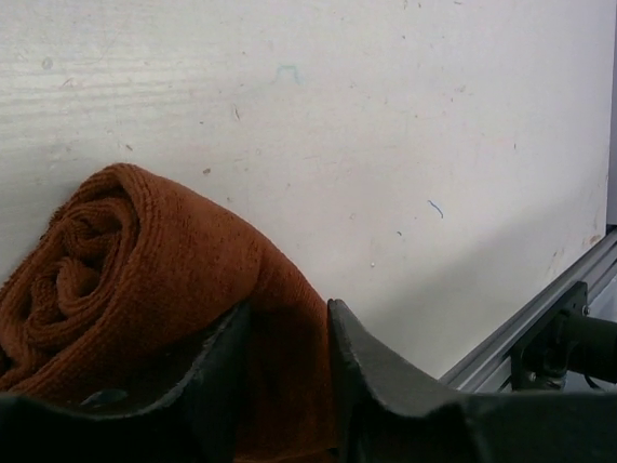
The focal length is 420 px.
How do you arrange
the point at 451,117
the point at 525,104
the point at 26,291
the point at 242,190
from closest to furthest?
1. the point at 26,291
2. the point at 242,190
3. the point at 451,117
4. the point at 525,104

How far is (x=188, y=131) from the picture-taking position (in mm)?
169

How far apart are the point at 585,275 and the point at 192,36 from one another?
55.9cm

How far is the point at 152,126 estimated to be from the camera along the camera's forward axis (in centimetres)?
16.0

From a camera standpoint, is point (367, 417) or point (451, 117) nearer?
point (367, 417)

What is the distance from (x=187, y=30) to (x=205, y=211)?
84mm

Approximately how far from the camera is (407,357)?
290 mm

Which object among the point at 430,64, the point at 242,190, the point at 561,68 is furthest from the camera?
the point at 561,68

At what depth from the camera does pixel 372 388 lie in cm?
7.3

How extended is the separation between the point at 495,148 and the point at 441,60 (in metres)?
0.103

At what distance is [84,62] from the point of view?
14.2cm

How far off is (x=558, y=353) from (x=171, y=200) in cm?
46.6

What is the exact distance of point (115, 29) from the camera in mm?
148

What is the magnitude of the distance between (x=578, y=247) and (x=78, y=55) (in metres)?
0.570

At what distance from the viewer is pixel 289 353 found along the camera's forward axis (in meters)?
0.145

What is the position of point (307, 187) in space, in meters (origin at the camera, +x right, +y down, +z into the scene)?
(-0.001, -0.022, 0.214)

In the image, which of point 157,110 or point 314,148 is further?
point 314,148

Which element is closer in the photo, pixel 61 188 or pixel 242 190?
pixel 61 188

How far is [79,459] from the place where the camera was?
0.033m

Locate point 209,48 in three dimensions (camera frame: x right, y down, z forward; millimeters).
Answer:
(-41, -75, 172)

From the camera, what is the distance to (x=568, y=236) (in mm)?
492

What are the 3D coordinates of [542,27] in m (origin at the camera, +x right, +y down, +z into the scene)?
(0.218, -0.189, 0.387)

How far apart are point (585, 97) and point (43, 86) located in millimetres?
549
